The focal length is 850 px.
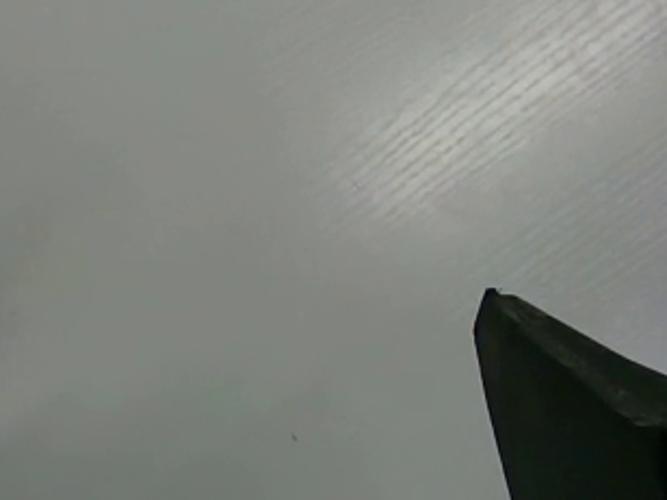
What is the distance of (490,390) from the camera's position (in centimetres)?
14.6

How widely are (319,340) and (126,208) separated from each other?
10.2cm

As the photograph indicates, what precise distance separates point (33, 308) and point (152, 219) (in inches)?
2.56

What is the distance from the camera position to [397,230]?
1.220 ft

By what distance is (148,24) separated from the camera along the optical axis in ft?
1.22

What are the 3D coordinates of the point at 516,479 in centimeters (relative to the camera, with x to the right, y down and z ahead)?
(2.7, 3.5, 13.2)

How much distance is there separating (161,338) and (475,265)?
0.457 ft

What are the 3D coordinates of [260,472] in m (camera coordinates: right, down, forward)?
(-0.032, 0.095, 0.365)

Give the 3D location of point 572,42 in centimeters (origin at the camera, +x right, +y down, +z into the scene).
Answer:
(10.5, -9.2, 37.9)

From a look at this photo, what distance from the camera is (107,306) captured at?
1.201 feet

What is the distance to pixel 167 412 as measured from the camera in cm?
36.5

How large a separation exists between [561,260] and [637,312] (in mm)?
39

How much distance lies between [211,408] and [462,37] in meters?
0.20

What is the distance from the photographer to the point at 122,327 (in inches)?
14.40

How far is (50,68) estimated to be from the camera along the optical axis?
0.37 meters

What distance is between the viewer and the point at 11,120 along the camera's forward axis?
36.8cm

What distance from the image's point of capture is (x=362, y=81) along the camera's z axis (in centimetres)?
37.4

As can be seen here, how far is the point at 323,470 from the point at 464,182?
138 mm
